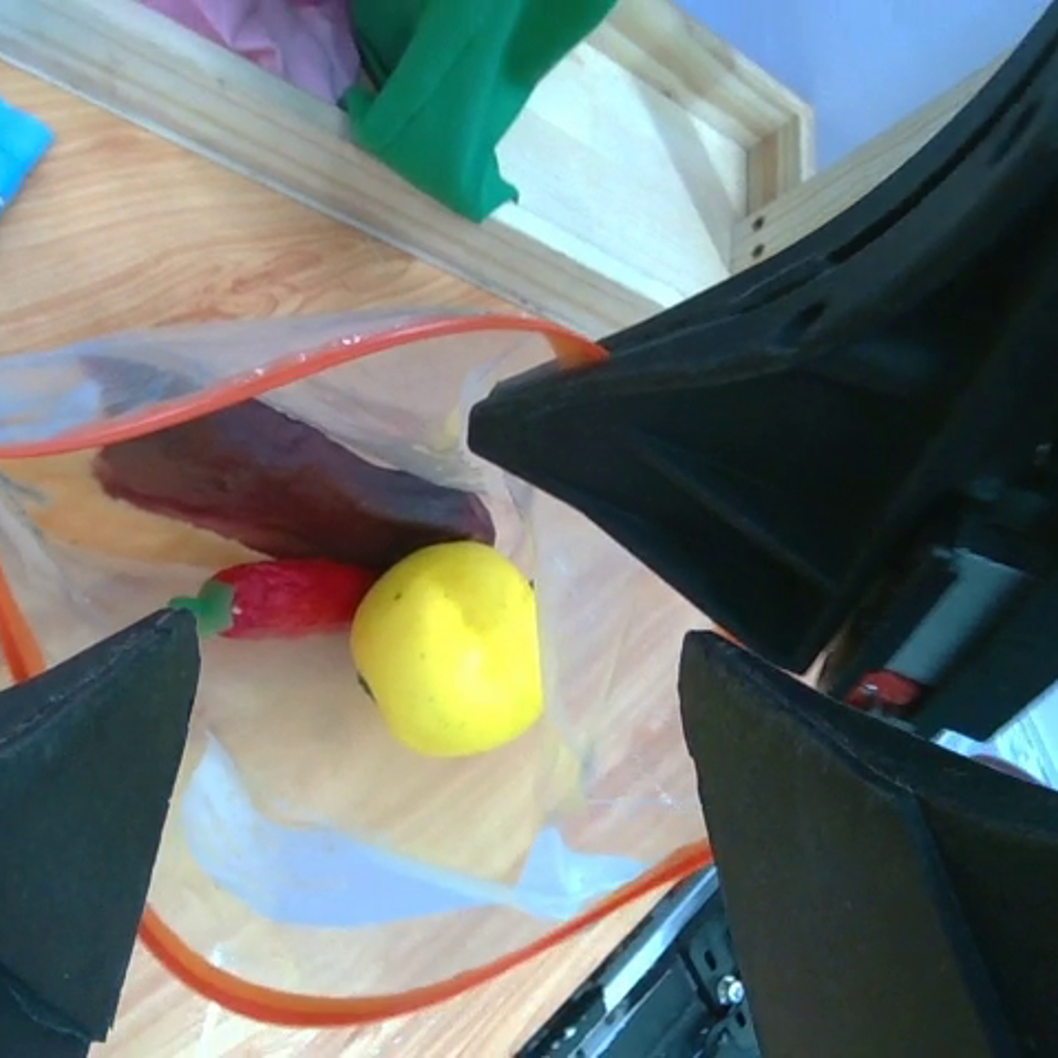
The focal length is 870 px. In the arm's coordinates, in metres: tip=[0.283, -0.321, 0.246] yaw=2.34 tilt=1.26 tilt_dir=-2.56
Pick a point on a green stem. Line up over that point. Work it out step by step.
Green stem: pixel (217, 606)
Spot straight below the gripper: (144, 746)
Gap right in the image ≈ 0.015 m
Gap up in the image ≈ 0.053 m
Image right, in the arm's axes = (cos(yaw), sin(yaw)) = (cos(2.34), sin(2.34)) = (-0.696, 0.718)
Image up, in the arm's axes = (-sin(yaw), cos(yaw)) = (-0.718, -0.696)
Move = gap right × image right + gap up × image up = 0.015 × (-0.696, 0.718) + 0.053 × (-0.718, -0.696) = (-0.048, -0.026) m
Target = tip + move = (0.283, -0.321) + (-0.048, -0.026) = (0.235, -0.347) m
Length of the move = √((-0.048)² + (-0.026)²) = 0.055 m
Already lined up (within 0.02 m)? 0.055 ≥ 0.02, so no
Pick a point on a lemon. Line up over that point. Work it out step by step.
Lemon: pixel (449, 646)
Spot straight below the gripper: (144, 746)
Gap right in the image ≈ 0.082 m
Gap up in the image ≈ 0.035 m
Image right, in the arm's axes = (cos(yaw), sin(yaw)) = (cos(2.34), sin(2.34)) = (-0.696, 0.718)
Image up, in the arm's axes = (-sin(yaw), cos(yaw)) = (-0.718, -0.696)
Move = gap right × image right + gap up × image up = 0.082 × (-0.696, 0.718) + 0.035 × (-0.718, -0.696) = (-0.082, 0.035) m
Target = tip + move = (0.283, -0.321) + (-0.082, 0.035) = (0.201, -0.286) m
Length of the move = √((-0.082)² + 0.035²) = 0.089 m
Already lined up (within 0.02 m)? 0.089 ≥ 0.02, so no
